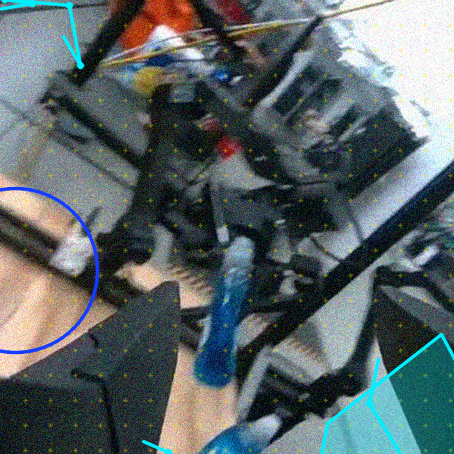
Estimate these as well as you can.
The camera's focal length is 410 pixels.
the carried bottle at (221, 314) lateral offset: left: 4.0 centimeters
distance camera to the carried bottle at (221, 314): 48.8 centimeters
